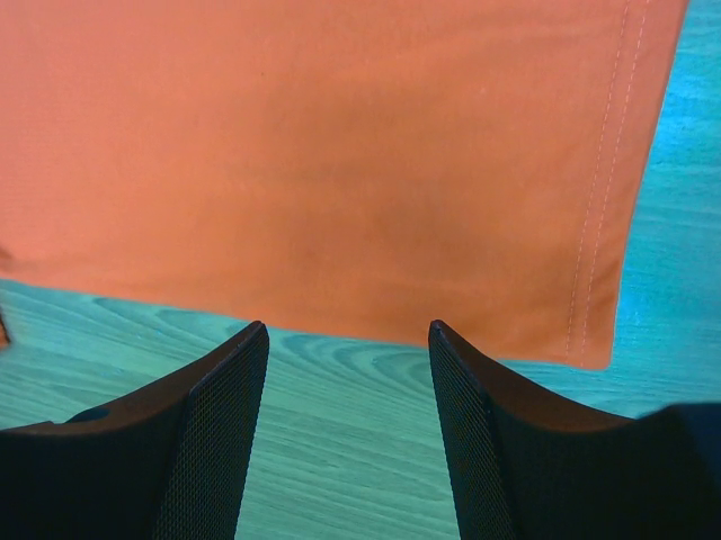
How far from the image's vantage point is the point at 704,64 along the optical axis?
0.528ft

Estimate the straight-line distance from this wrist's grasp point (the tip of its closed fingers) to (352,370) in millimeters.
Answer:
95

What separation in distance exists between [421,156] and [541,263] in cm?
7.1

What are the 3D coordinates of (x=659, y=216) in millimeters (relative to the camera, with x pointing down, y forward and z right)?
(-23, 179, 121)

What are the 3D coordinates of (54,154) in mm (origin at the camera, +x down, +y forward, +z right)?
(-66, 244, -172)

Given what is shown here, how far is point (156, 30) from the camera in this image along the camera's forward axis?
208mm

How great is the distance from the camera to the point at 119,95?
223 mm

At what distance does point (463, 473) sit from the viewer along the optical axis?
9.8cm

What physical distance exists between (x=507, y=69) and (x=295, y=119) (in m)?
0.094

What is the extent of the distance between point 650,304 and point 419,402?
0.388ft

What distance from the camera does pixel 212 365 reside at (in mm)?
105

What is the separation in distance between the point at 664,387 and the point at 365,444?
15.2cm

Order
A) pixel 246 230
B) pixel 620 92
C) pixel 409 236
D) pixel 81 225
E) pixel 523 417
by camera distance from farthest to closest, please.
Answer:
pixel 81 225 > pixel 246 230 > pixel 409 236 > pixel 620 92 > pixel 523 417

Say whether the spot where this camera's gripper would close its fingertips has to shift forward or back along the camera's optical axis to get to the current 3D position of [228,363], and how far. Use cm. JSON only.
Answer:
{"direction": "back", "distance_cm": 4.2}

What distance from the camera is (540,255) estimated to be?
7.67 inches

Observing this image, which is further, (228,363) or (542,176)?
(542,176)

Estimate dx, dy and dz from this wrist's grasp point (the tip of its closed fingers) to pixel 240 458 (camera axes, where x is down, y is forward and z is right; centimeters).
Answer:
(2.9, -3.4, -2.6)

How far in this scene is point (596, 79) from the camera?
0.169 meters

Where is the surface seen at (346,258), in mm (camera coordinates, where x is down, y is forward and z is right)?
(-7, 219, -9)

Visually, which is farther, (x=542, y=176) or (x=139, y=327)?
(x=139, y=327)

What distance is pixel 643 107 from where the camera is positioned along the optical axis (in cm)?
16.8

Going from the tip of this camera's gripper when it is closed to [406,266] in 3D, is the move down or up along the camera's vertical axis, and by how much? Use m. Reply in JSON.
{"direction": "up", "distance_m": 0.023}

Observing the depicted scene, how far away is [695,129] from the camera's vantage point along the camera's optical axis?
0.167m

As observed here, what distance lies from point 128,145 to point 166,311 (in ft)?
0.308

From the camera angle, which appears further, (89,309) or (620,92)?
(89,309)

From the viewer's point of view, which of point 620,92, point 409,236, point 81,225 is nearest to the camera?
point 620,92

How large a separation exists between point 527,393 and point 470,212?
0.124 metres
